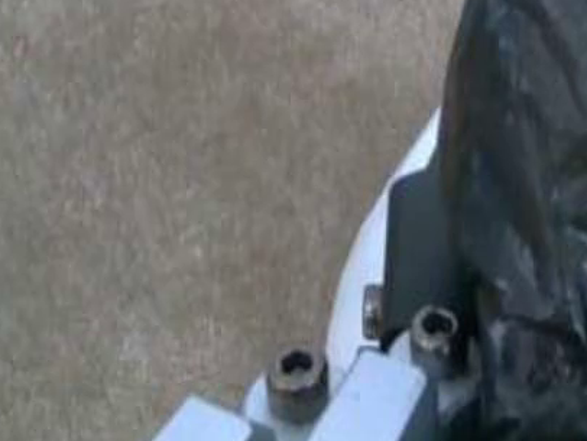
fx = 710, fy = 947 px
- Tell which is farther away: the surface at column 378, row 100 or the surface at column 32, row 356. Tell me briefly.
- That would be the surface at column 378, row 100.
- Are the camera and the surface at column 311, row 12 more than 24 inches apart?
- Nope.
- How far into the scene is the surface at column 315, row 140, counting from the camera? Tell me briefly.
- The depth is 17.7 inches.
